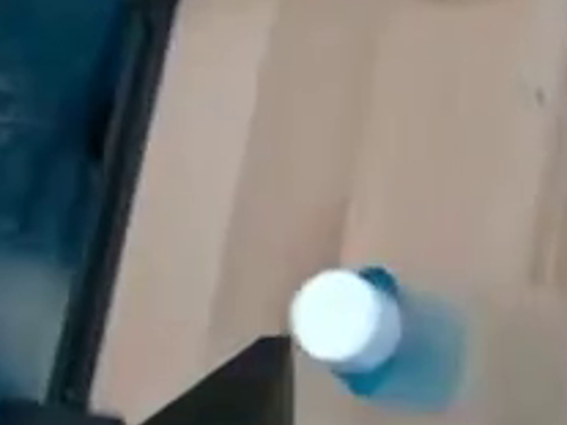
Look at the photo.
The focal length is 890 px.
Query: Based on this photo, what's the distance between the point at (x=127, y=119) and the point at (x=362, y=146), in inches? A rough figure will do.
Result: 4 in
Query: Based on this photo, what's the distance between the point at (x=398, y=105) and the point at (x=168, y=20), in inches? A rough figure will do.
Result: 5 in
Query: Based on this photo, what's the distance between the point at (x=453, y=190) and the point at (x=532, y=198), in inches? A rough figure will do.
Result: 1 in
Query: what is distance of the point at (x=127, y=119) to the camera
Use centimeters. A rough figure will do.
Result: 38 cm
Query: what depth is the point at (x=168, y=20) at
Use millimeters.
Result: 385 mm
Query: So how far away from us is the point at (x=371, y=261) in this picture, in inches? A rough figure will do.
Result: 13 in
